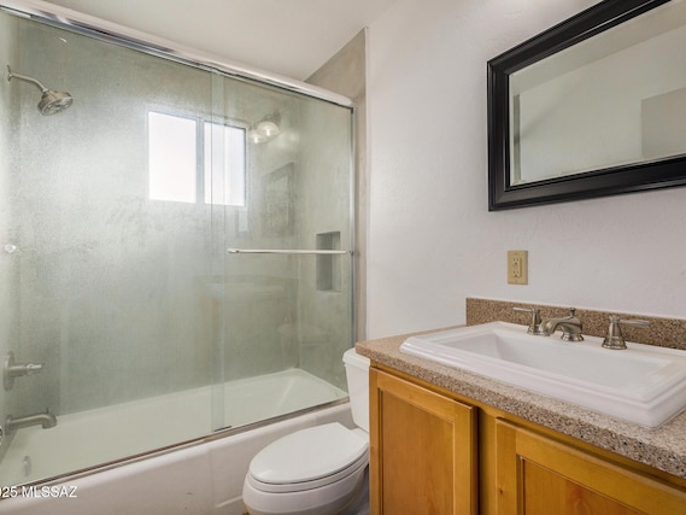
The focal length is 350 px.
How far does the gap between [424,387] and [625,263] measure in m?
0.68

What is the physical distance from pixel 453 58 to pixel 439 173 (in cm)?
49

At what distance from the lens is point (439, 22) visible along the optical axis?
5.13 ft

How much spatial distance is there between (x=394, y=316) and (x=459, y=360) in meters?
1.02

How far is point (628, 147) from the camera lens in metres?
0.94

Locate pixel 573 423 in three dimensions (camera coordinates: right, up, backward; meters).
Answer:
(0.38, -0.27, -0.55)

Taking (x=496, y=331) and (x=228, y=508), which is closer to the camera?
(x=496, y=331)

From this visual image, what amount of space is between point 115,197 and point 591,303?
2.04m

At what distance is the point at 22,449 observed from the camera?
1496mm

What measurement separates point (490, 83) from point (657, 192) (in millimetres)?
690

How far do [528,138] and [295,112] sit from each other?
1432 mm

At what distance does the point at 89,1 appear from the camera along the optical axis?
1.82 m

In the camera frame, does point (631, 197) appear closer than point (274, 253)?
Yes

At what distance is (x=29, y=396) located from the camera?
1.59m

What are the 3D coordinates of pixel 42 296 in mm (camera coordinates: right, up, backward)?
(-1312, -169, -1600)

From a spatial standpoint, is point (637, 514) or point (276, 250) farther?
point (276, 250)

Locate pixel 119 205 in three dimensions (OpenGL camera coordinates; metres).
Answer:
(-1.08, 0.25, -1.76)

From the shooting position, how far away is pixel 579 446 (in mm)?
565

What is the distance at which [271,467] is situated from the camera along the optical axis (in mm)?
1277

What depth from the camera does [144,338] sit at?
6.29 ft

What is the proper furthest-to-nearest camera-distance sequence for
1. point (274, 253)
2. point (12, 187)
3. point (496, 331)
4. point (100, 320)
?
point (274, 253) → point (100, 320) → point (12, 187) → point (496, 331)

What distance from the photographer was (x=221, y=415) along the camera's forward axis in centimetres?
180

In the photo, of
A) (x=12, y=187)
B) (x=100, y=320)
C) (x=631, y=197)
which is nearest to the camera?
(x=631, y=197)
